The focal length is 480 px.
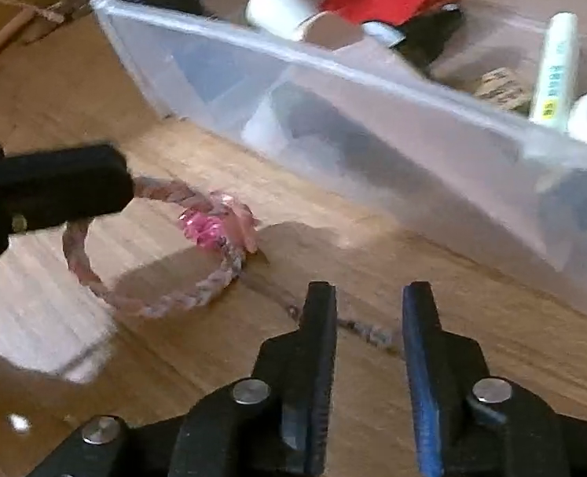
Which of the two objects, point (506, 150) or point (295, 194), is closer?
point (506, 150)

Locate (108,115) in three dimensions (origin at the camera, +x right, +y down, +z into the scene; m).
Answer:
(-0.114, -0.071, 0.275)

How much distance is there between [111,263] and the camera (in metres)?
0.207

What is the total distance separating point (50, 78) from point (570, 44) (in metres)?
0.355

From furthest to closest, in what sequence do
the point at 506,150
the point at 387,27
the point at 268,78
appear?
the point at 387,27 > the point at 268,78 > the point at 506,150

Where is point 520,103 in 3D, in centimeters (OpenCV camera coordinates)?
(8.9, -5.2, 17.1)

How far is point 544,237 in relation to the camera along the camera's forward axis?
0.120m

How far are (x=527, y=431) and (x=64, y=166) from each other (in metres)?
0.138

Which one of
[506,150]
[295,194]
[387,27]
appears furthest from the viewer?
[295,194]

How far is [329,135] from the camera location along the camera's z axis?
15.5 cm

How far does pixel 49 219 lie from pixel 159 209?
83 millimetres

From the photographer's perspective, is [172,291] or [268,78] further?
[172,291]

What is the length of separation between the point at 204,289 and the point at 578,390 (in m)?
0.135

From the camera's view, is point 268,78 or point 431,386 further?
point 268,78

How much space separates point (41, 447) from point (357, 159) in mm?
167

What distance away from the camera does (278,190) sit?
0.203m

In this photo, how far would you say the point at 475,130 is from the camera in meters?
0.103

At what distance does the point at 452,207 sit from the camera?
142 millimetres

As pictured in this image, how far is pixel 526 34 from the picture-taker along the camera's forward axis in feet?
0.704

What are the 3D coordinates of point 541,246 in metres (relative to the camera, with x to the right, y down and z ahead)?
(0.069, 0.004, 0.125)

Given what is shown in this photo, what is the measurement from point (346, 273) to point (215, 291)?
5.0 centimetres

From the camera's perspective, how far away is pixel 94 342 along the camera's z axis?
18.6 centimetres

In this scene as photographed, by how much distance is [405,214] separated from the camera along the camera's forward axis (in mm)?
169
